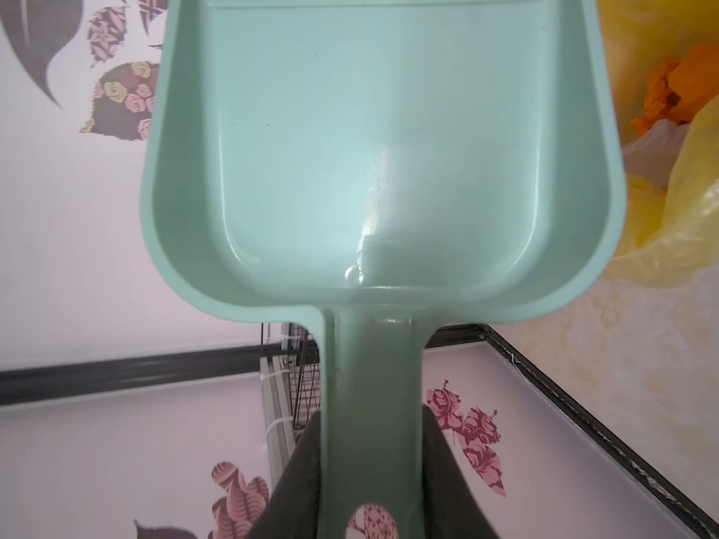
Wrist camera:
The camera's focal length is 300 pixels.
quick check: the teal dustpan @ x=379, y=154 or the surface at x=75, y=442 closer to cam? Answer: The teal dustpan @ x=379, y=154
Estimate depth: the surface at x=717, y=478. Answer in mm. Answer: Approx. 334 millimeters
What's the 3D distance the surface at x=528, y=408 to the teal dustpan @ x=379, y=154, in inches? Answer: Approx. 23.1 inches
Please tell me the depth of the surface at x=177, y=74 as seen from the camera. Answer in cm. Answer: Approx. 10.2 centimeters
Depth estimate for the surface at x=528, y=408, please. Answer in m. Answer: Approx. 0.542 meters
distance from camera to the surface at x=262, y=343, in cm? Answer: Approx. 51.5 centimeters
